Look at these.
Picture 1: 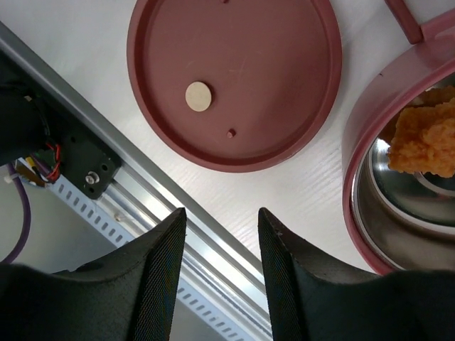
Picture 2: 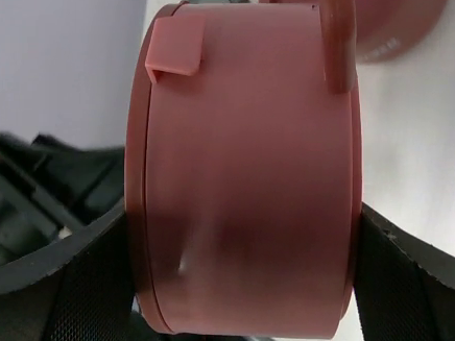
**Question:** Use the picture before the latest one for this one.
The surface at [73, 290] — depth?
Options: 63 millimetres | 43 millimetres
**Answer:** 43 millimetres

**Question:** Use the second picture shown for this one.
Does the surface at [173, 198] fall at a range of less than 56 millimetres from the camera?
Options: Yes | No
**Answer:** No

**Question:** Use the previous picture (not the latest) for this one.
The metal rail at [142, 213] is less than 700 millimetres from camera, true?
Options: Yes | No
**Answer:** Yes

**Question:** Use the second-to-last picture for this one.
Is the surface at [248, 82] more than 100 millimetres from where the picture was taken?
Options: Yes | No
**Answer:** Yes

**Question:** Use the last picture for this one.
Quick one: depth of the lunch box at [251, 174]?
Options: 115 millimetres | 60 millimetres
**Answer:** 115 millimetres

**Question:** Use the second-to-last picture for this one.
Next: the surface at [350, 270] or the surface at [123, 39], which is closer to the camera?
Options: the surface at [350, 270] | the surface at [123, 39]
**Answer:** the surface at [350, 270]

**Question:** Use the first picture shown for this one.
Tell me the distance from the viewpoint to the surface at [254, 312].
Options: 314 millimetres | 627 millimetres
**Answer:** 314 millimetres

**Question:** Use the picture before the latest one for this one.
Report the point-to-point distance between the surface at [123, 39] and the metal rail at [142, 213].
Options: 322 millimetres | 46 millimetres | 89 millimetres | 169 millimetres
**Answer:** 169 millimetres

